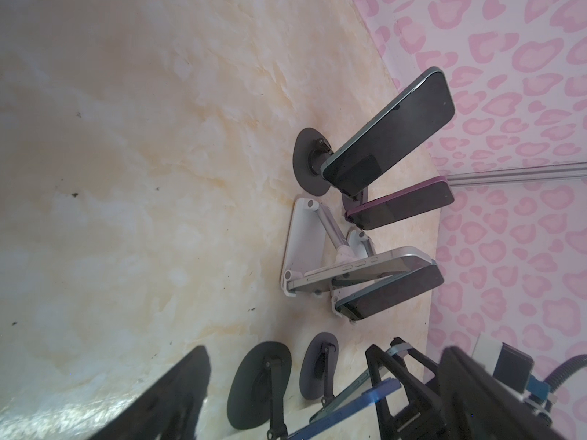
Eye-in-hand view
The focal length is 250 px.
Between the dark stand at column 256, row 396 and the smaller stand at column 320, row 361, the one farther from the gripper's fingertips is the smaller stand.
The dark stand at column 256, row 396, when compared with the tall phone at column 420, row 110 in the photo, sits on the left.
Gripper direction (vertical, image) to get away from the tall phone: down.
